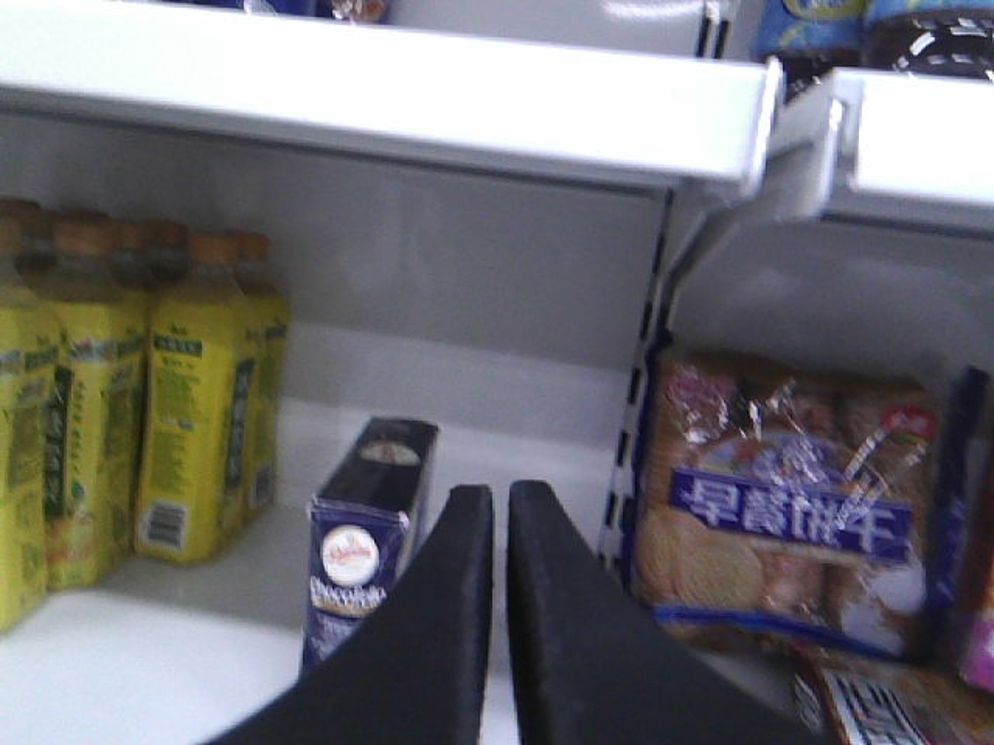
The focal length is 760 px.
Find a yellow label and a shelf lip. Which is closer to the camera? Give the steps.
Yellow label: at (202, 349), depth ≈ 47.3 cm
Shelf lip: at (640, 120), depth ≈ 19.5 cm
Compare the depths: 19.5 < 47.3
Closer to the camera: shelf lip
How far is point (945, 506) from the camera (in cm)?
48.0
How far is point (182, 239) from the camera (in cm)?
55.7
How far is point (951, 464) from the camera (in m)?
0.48
